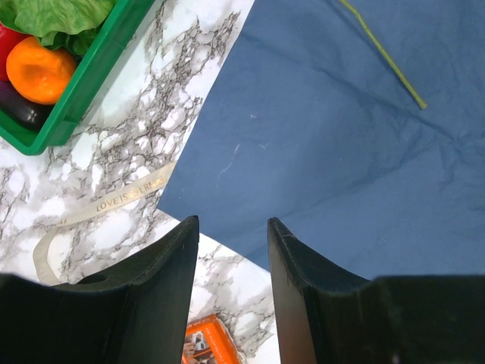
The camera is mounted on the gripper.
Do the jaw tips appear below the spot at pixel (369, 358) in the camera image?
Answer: No.
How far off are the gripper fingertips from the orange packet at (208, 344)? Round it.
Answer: 33cm, roughly.
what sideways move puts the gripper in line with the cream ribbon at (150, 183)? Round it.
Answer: 13cm left.
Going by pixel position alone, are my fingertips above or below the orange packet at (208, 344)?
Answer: The fingertips appear above the orange packet at (208, 344) in the shot.
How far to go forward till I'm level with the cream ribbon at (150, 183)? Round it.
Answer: About 19cm.
